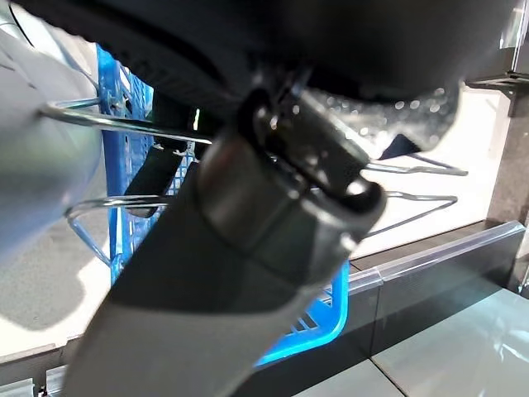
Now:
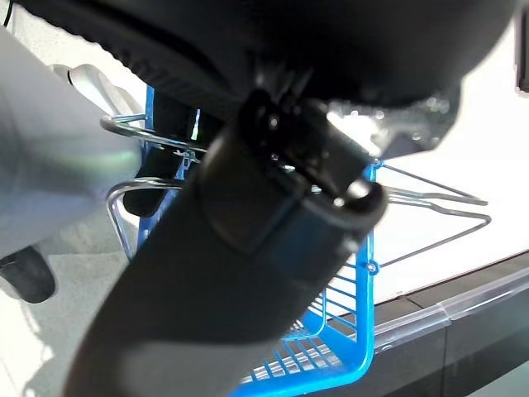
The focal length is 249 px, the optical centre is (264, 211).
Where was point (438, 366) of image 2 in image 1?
[370, 320]
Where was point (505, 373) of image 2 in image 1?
[426, 328]
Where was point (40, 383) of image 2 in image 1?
out of view
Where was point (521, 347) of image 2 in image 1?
[440, 307]
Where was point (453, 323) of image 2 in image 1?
[385, 284]
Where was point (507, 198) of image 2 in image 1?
[442, 181]
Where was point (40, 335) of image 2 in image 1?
out of view
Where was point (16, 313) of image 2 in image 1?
out of view
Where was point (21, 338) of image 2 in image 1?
out of view
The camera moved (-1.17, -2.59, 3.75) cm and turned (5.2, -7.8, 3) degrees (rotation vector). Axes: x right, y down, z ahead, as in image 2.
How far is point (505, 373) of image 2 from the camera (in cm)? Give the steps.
Match in image 1: (426, 328)
Lens distortion: too large to triangulate
Depth ≈ 76.0 cm
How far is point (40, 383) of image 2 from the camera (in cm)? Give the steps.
Match in image 1: out of view, so can't triangulate
Depth ≈ 51.4 cm
